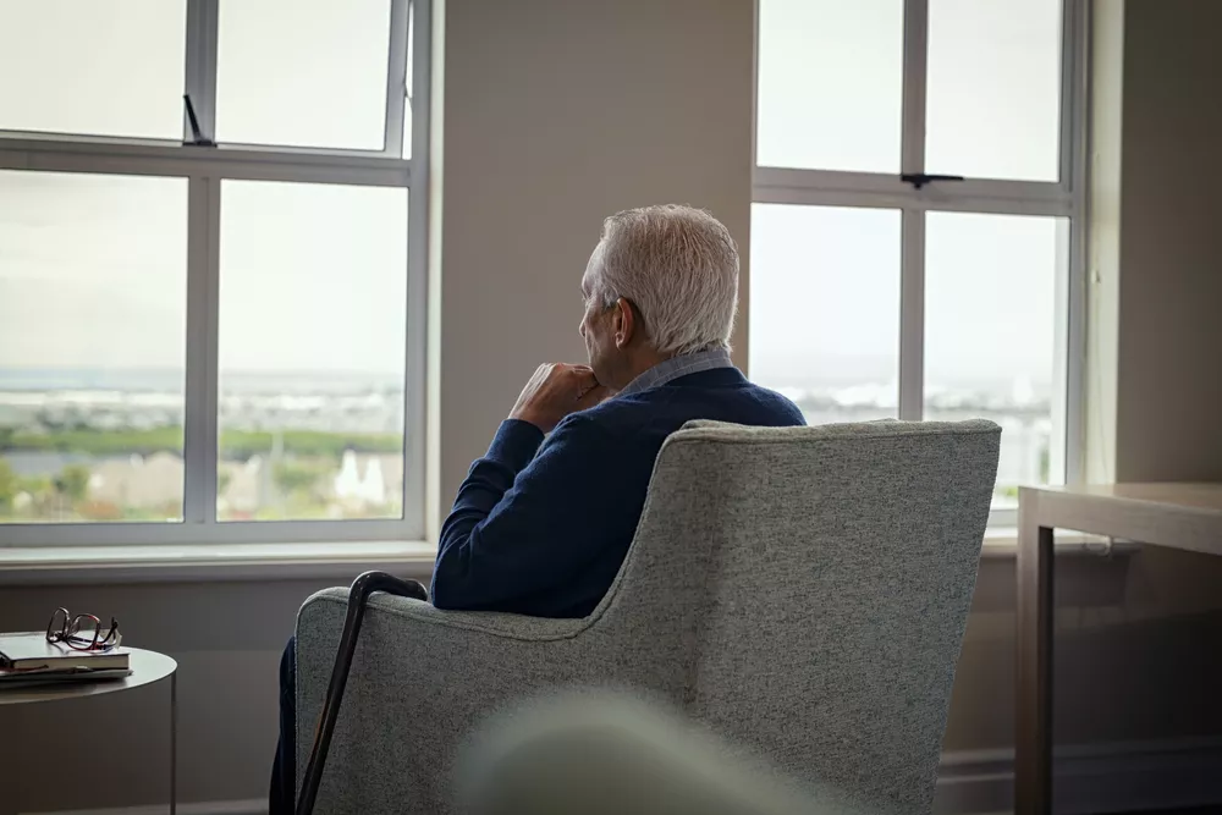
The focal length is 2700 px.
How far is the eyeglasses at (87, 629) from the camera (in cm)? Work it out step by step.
Edge pixels: (47, 625), (120, 640)
Actual size: about 10.1 cm
Apparent size = sqrt((120 - 47)^2 + (640 - 625)^2) = 75 px
Distance = focal length * actual size / apparent size = 2700 * 10.1 / 75 = 363.6 cm
